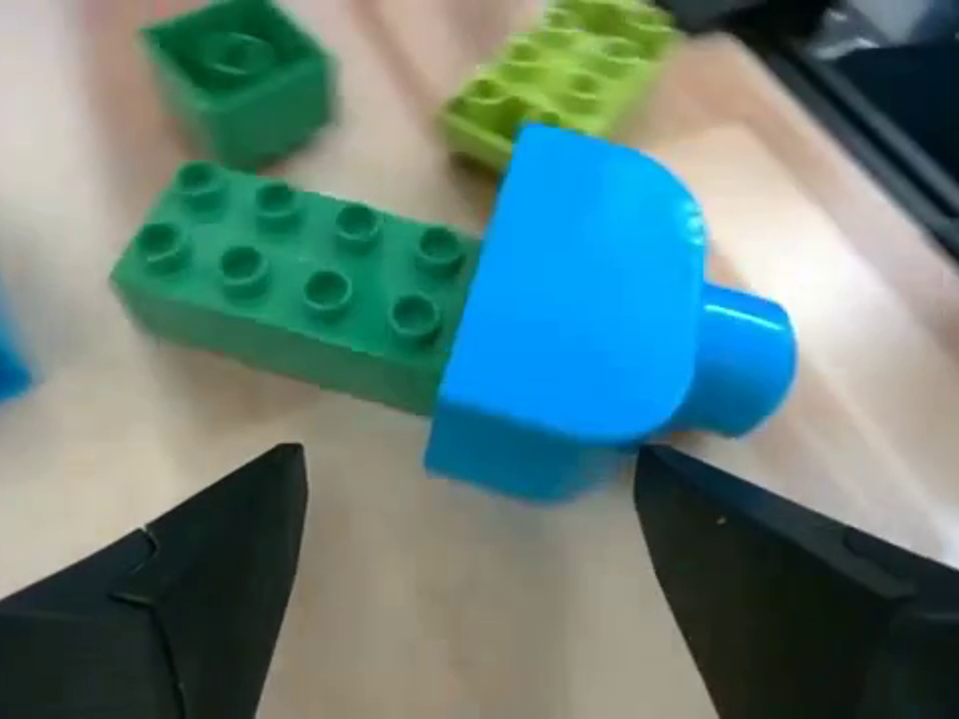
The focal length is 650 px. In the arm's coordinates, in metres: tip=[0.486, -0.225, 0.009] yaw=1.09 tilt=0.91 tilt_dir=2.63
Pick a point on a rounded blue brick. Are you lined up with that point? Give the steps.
Rounded blue brick: pixel (576, 370)
Where the gripper would land, going straight down: (479, 478)
Gap right in the picture ≈ 0.010 m
Gap up in the picture ≈ 0.005 m
Picture right, in the arm's axes = (cos(yaw), sin(yaw)) = (cos(1.09), sin(1.09)) = (0.462, 0.887)
Picture up, in the arm's axes = (-sin(yaw), cos(yaw)) = (-0.887, 0.462)
Move = gap right · picture right + gap up · picture up = 0.010 · (0.462, 0.887) + 0.005 · (-0.887, 0.462) = (0.000, 0.011) m
Target = tip + move = (0.486, -0.225) + (0.000, 0.011) = (0.486, -0.214) m
Length of the move = √(0.000² + 0.011²) = 0.011 m
Lined up (within 0.02 m)? 0.011 < 0.02, so yes
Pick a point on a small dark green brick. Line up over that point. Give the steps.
Small dark green brick: pixel (238, 74)
Where the gripper would land, going straight down: (479, 478)
Gap right in the picture ≈ -0.051 m
Gap up in the picture ≈ 0.087 m
Picture right, in the arm's axes = (cos(yaw), sin(yaw)) = (cos(1.09), sin(1.09)) = (0.462, 0.887)
Picture up, in the arm's axes = (-sin(yaw), cos(yaw)) = (-0.887, 0.462)
Move = gap right · picture right + gap up · picture up = -0.051 · (0.462, 0.887) + 0.087 · (-0.887, 0.462) = (-0.101, -0.005) m
Target = tip + move = (0.486, -0.225) + (-0.101, -0.005) = (0.385, -0.230) m
Length of the move = √((-0.101)² + (-0.005)²) = 0.101 m
Lined up before the move (within 0.02 m)? 0.101 ≥ 0.02, so no
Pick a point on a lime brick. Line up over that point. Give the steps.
Lime brick: pixel (566, 70)
Where the gripper would land, going straight down: (479, 478)
Gap right in the picture ≈ 0.023 m
Gap up in the picture ≈ 0.096 m
Picture right, in the arm's axes = (cos(yaw), sin(yaw)) = (cos(1.09), sin(1.09)) = (0.462, 0.887)
Picture up, in the arm's axes = (-sin(yaw), cos(yaw)) = (-0.887, 0.462)
Move = gap right · picture right + gap up · picture up = 0.023 · (0.462, 0.887) + 0.096 · (-0.887, 0.462) = (-0.075, 0.065) m
Target = tip + move = (0.486, -0.225) + (-0.075, 0.065) = (0.411, -0.160) m
Length of the move = √((-0.075)² + 0.065²) = 0.099 m
Lined up before the move (within 0.02 m)? 0.099 ≥ 0.02, so no
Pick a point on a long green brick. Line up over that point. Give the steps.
Long green brick: pixel (300, 282)
Where the gripper would land, going straight down: (479, 478)
Gap right in the picture ≈ -0.032 m
Gap up in the picture ≈ 0.034 m
Picture right, in the arm's axes = (cos(yaw), sin(yaw)) = (cos(1.09), sin(1.09)) = (0.462, 0.887)
Picture up, in the arm's axes = (-sin(yaw), cos(yaw)) = (-0.887, 0.462)
Move = gap right · picture right + gap up · picture up = -0.032 · (0.462, 0.887) + 0.034 · (-0.887, 0.462) = (-0.045, -0.013) m
Target = tip + move = (0.486, -0.225) + (-0.045, -0.013) = (0.441, -0.238) m
Length of the move = √((-0.045)² + (-0.013)²) = 0.047 m
Lined up before the move (within 0.02 m)? 0.047 ≥ 0.02, so no
